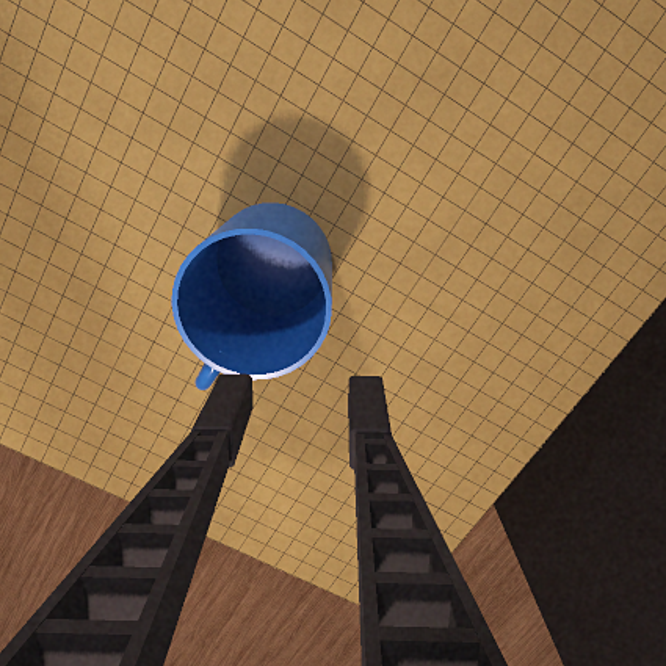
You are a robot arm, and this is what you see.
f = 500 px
the mug at (256, 293) compared to the point at (201, 571), nearer ... the mug at (256, 293)
lens-to-point at (215, 25) distance ... 12.1 inches
the point at (157, 69)-the point at (30, 397) closer to camera ... the point at (157, 69)
